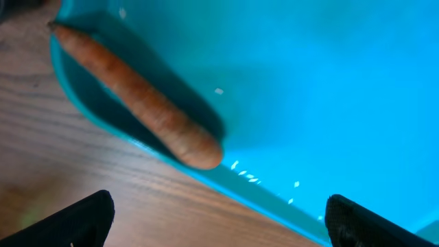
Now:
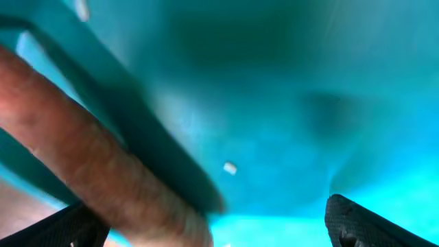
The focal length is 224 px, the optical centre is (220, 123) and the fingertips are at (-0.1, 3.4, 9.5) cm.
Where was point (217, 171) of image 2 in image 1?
[211, 94]
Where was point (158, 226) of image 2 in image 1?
[183, 126]
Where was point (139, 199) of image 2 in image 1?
[169, 109]
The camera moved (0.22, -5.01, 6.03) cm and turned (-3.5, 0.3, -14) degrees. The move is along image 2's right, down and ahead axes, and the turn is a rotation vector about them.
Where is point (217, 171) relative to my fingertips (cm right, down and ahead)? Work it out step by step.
Same point in image 1: (211, 94)
Lens distortion: small
With the camera's turn undone = (211, 94) rotated by (3.5, -0.3, 14) degrees = (219, 79)
Parallax in y = 79 - 171 = -92 px
Pixels from centre = 79 - 123 = -44 px
Depth = (focal length * move down - pixels from centre * move ahead) / parallax = (224 * (-5.01) - (-44) * 6.03) / (-92) = (-1122.24 - (-265.32)) / (-92) = -856.92 / (-92) = 9.3 cm
Right of the camera = (x - centre x) * depth / focal length = (217 - 220) * 9.3 / 224 = -0.1 cm
Down from the camera = (y - centre y) * depth / focal length = (171 - 123) * 9.3 / 224 = 2.0 cm
From the fingertips = (right, down, depth) - fingertips = (-0.1, 2.0, 9.3) - (-0.1, 3.4, 9.5) = (0.0, -1.4, -0.2) cm
Between the fingers? maybe
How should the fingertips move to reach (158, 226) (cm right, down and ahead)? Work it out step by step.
Same point in image 1: (183, 126)
Lens distortion: small
With the camera's turn undone = (183, 126) rotated by (3.5, -0.3, 14) degrees = (184, 103)
Parallax in y = 103 - 226 = -123 px
Pixels from centre = 103 - 123 = -20 px
Depth = (focal length * move down - pixels from centre * move ahead) / parallax = (224 * (-5.01) - (-20) * 6.03) / (-123) = (-1122.24 - (-120.6)) / (-123) = -1001.64 / (-123) = 8.1 cm
Right of the camera = (x - centre x) * depth / focal length = (158 - 220) * 8.1 / 224 = -2.2 cm
Down from the camera = (y - centre y) * depth / focal length = (226 - 123) * 8.1 / 224 = 3.7 cm
From the fingertips = (right, down, depth) - fingertips = (-2.2, 3.7, 8.1) - (-0.1, 3.4, 9.5) = (-2.1, 0.3, -1.4) cm
Between the fingers? maybe
